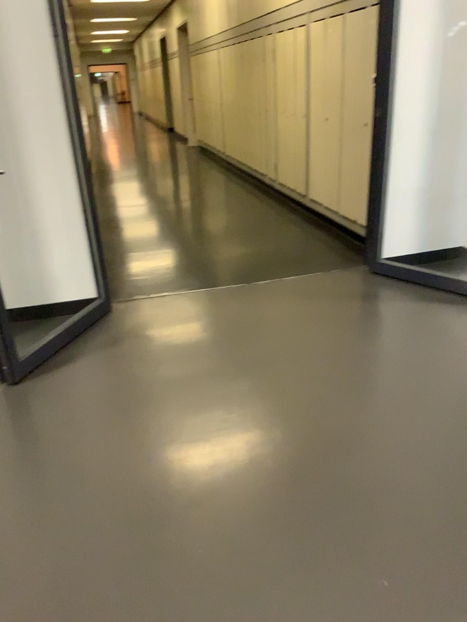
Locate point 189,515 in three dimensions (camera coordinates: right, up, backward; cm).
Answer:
(-15, -73, -179)

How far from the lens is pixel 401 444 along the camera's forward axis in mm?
2068

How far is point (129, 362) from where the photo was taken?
280 cm

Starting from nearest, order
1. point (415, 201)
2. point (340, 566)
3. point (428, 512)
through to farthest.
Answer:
point (340, 566), point (428, 512), point (415, 201)

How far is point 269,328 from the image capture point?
3.09 meters

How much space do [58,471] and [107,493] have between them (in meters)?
0.25

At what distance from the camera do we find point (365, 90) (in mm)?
3955

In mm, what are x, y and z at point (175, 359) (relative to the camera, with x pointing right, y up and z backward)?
(-309, -299, -2801)

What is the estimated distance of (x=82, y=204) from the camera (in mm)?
3201

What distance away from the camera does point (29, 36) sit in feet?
9.20

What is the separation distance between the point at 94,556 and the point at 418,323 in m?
2.19

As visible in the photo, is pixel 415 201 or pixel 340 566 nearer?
pixel 340 566

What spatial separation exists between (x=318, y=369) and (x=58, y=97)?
2.08 metres

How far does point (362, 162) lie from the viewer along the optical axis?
13.6 feet

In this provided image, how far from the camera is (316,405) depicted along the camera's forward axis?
2348mm

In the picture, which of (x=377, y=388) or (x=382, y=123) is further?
(x=382, y=123)

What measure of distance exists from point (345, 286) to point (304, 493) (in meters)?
2.00

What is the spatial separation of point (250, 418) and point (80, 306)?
5.40ft

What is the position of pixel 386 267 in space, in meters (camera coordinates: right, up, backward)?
(1.12, 0.27, -3.79)

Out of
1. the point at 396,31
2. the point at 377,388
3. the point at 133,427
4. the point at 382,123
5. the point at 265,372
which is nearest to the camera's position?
the point at 133,427

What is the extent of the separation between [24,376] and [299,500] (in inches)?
62.2

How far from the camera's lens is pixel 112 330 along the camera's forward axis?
10.4ft
